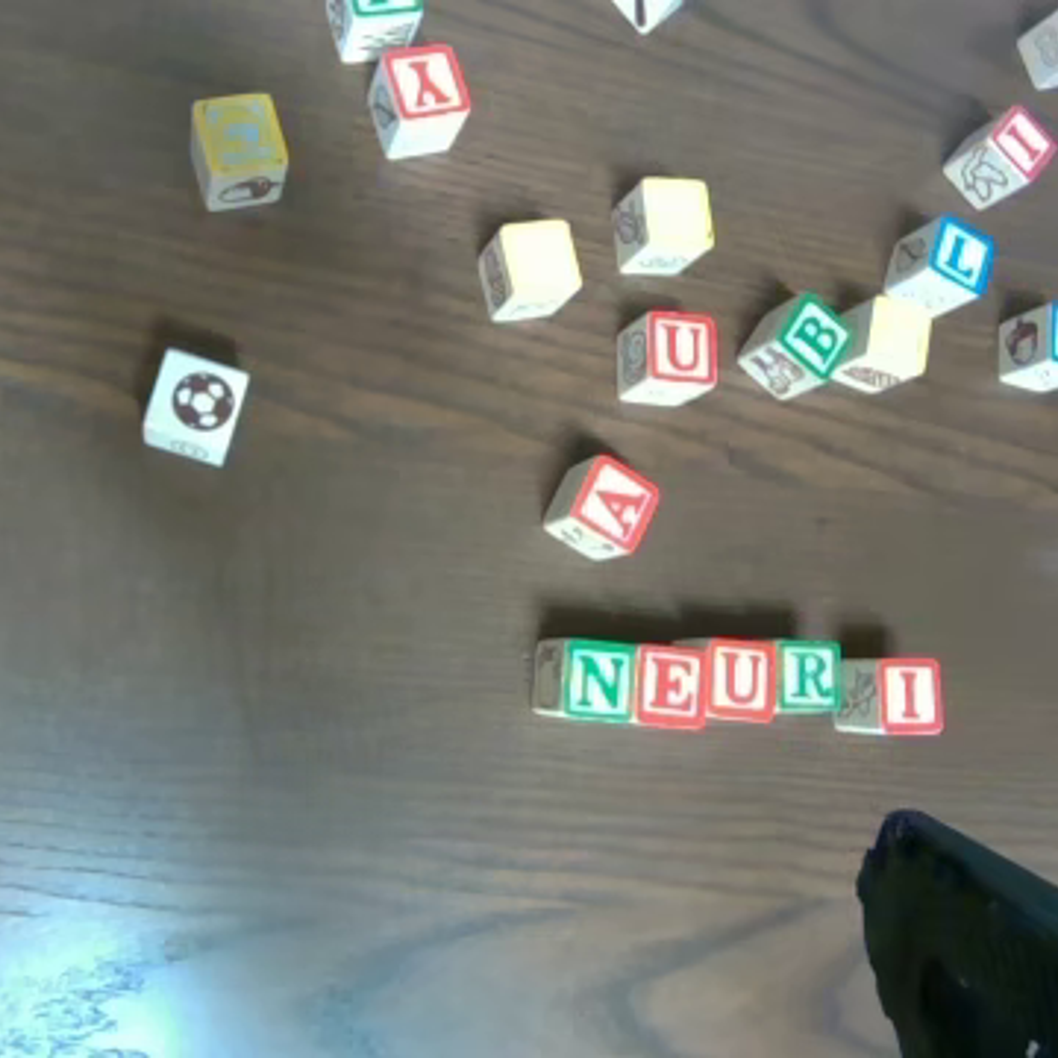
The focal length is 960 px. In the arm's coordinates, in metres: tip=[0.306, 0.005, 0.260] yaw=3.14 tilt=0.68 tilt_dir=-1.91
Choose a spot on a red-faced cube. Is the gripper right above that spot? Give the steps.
Red-faced cube: pixel (671, 339)
Spot straight below the gripper: (215, 747)
Error right in the picture ~ 0.173 m
Error up in the picture ~ 0.163 m
Picture right, in the arm's axes = (cos(yaw), sin(yaw)) = (cos(3.14), sin(3.14)) = (-1.000, 0.002)
Picture up, in the arm's axes = (-sin(yaw), cos(yaw)) = (-0.002, -1.000)
Move = error right * picture right + error up * picture up = 0.173 * (-1.000, 0.002) + 0.163 * (-0.002, -1.000) = (-0.173, -0.163) m
Goal = tip + move = (0.306, 0.005) + (-0.173, -0.163) = (0.133, -0.158) m
Distance to move = sqrt((-0.173)**2 + (-0.163)**2) = 0.238 m
Lined up (within 0.02 m)? 0.238 >= 0.02, so no
